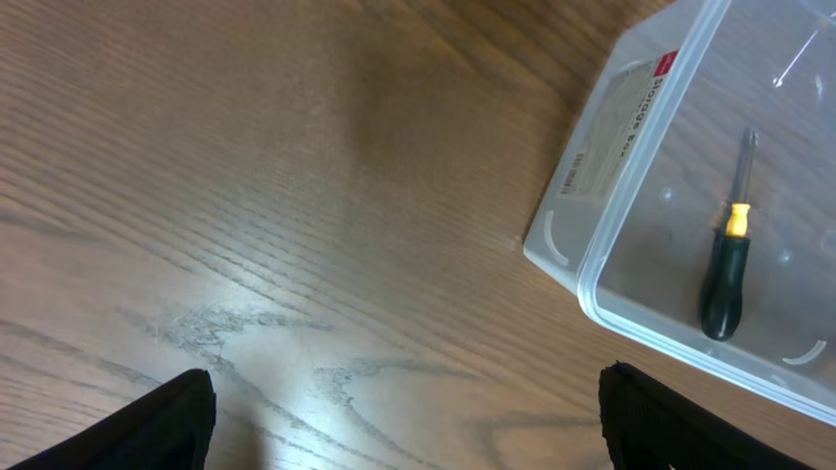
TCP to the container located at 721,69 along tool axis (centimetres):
24.2
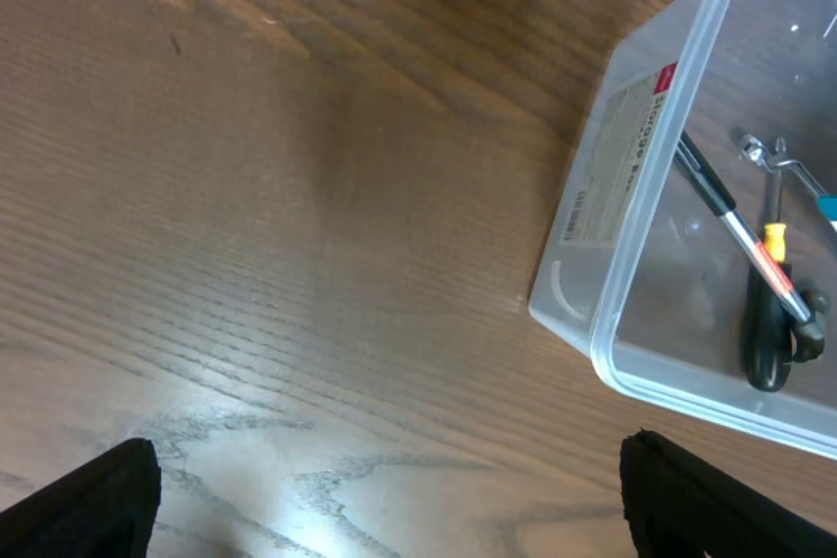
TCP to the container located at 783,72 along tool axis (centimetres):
25.0
